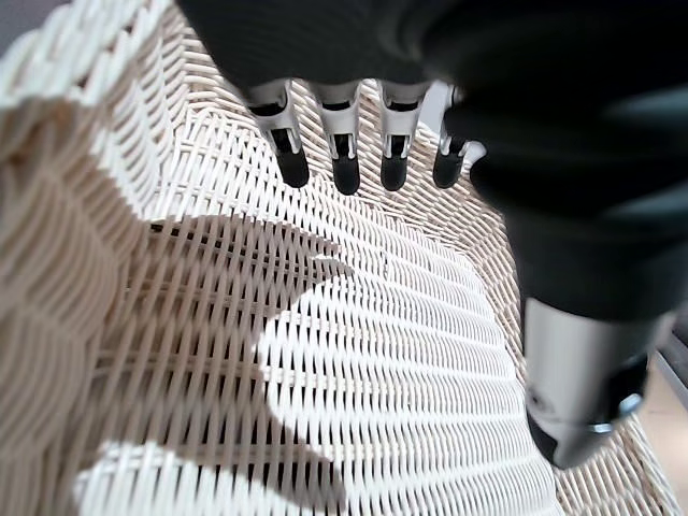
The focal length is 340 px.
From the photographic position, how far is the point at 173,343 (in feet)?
0.399

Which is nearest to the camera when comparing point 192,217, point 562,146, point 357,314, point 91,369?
point 562,146

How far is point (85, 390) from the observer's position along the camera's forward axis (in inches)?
3.93

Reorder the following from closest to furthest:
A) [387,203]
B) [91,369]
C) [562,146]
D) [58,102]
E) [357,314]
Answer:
1. [562,146]
2. [58,102]
3. [91,369]
4. [357,314]
5. [387,203]

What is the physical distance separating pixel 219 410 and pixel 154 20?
0.134 m

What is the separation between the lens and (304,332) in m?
0.166

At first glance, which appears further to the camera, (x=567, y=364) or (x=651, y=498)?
(x=651, y=498)

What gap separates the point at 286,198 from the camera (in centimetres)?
20.5

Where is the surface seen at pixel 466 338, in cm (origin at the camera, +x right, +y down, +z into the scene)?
(8.7, 4.6, 25.6)

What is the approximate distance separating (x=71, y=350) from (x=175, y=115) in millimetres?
124

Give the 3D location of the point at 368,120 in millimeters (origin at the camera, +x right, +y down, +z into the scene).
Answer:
(11, -102, 221)

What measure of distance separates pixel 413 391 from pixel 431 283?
0.311ft

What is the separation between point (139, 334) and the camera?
0.381 feet

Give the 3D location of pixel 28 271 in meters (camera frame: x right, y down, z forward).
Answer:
(-0.073, -0.001, 0.076)

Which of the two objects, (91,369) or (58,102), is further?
(91,369)

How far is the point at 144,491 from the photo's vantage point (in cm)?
9.6

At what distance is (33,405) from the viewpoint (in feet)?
0.270

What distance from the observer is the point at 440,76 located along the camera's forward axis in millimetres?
59

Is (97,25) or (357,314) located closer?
(97,25)

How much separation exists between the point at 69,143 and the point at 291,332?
0.351ft

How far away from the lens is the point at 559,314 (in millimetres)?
61

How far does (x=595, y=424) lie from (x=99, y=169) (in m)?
0.141

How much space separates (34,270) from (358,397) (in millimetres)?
134
